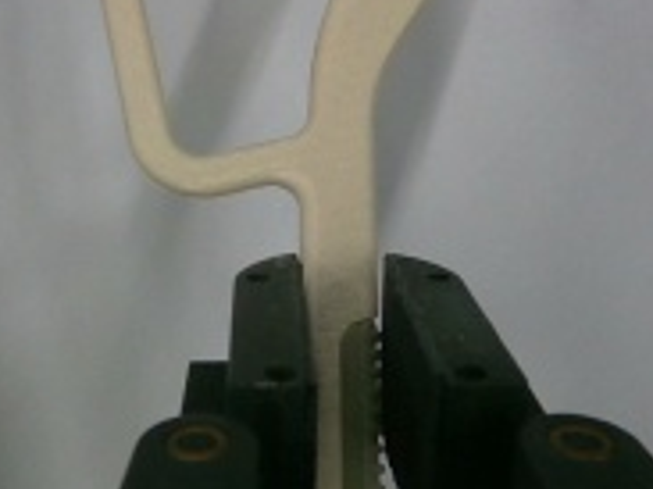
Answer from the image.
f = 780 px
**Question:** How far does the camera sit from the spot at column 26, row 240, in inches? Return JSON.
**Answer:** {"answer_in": 5.7}

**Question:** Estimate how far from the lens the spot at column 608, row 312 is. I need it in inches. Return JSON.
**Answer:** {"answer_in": 6.5}

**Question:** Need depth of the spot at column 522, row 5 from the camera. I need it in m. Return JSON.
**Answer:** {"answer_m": 0.177}

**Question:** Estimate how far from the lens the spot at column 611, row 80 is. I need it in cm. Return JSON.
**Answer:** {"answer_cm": 17.7}

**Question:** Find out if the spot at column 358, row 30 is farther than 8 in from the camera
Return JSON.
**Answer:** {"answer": false}

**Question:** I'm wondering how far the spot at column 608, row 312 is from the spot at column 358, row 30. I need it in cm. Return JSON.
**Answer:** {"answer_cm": 9.6}

